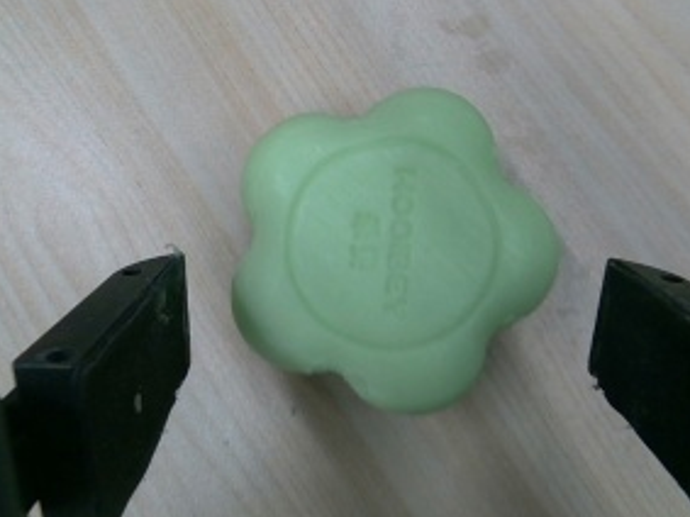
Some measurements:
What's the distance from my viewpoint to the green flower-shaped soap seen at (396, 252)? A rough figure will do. Its depth is about 97 mm.
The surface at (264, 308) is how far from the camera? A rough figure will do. I'd estimate 100 mm.
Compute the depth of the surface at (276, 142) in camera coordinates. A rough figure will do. It's 103 mm away.
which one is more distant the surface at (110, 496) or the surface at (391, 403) the surface at (391, 403)
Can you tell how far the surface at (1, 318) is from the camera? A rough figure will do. 132 mm, roughly.
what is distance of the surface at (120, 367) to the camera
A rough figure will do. I'd say 69 mm.
